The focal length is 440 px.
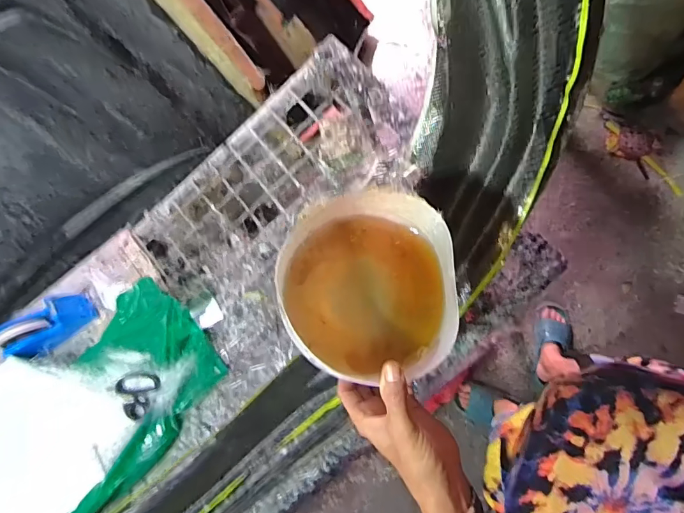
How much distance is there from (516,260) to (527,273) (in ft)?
0.089

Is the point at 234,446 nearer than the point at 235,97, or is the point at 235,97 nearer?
the point at 234,446

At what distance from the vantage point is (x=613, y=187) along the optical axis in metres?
1.491

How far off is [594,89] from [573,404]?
148.9 cm

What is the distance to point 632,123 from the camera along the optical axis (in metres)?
1.537

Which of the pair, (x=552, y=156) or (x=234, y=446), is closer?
(x=552, y=156)

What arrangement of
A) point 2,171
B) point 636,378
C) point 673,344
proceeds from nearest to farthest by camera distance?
point 636,378
point 673,344
point 2,171

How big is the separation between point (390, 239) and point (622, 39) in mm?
1426

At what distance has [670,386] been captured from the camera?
387 mm

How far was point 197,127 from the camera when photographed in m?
1.659

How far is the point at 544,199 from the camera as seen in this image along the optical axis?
1.505 metres

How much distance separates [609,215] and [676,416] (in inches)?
53.94

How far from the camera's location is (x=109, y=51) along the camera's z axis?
4.552 ft

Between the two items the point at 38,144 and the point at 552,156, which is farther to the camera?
the point at 38,144

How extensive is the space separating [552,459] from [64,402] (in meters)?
1.019

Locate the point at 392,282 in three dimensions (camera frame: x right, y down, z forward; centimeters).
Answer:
(5.4, 2.8, 46.1)

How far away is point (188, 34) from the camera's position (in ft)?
4.386

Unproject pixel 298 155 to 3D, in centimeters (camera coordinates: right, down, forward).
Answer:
(-8.2, -19.9, 87.1)

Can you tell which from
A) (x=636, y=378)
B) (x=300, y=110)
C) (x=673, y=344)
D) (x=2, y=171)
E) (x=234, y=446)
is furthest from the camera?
(x=2, y=171)

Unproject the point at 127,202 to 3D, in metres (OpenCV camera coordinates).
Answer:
(-0.807, -0.204, 1.735)

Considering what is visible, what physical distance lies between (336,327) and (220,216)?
21.53 inches

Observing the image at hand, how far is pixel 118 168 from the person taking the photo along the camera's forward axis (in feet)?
5.284

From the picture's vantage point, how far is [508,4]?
0.421m
